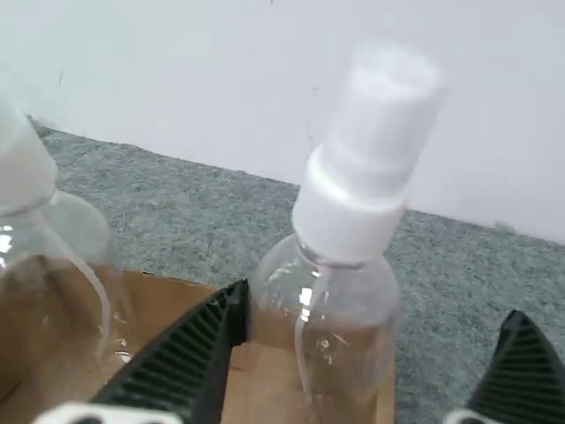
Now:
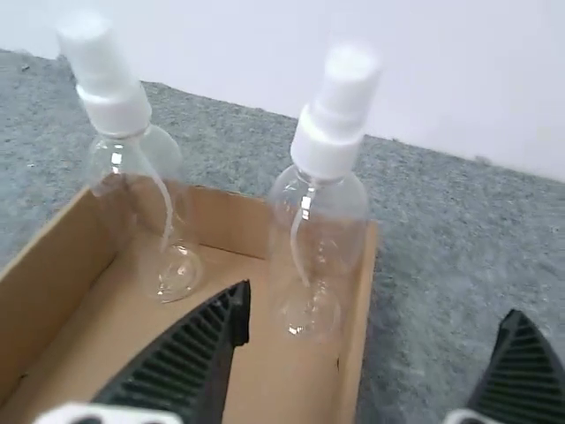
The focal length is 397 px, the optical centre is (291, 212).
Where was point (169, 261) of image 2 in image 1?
[108, 373]
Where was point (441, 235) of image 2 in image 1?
[470, 327]
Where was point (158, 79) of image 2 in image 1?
[128, 141]
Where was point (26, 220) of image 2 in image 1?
out of view
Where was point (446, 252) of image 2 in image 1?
[479, 351]
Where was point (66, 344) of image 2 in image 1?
out of view
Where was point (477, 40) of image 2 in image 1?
[492, 89]
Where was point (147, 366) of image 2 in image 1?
on the gripper
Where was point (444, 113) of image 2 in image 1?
[456, 174]
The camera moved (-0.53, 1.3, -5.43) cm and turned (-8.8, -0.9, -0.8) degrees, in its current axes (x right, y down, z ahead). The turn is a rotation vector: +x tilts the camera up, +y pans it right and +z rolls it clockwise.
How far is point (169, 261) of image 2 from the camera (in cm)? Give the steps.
In image 1: (108, 373)
Lens distortion: small
With the camera's turn undone = (108, 373) rotated by (8.8, 0.9, 0.8) degrees = (122, 302)
Disparity in x = 122 - 169 = -47 px
Pixels from centre = 122 - 291 = -169 px
Depth = (focal length × move right - pixels from centre × move ahead) / disparity = (397 × (-0.53) - (-169) × (-5.43)) / (-47) = (-210.41 - 917.67) / (-47) = -1128.08 / (-47) = 24.0 cm
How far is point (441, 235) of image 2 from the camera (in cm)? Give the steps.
In image 1: (470, 327)
Lens distortion: small
With the camera's turn undone = (470, 327) rotated by (8.8, 0.9, 0.8) degrees = (470, 266)
Disparity in y = 266 - 235 = 31 px
Pixels from centre = 266 - 212 = 54 px
Depth = (focal length × move down - pixels from centre × move ahead) / disparity = (397 × 1.3 - 54 × (-5.43)) / 31 = (516.1 - (-293.22)) / 31 = 809.32 / 31 = 26.1 cm
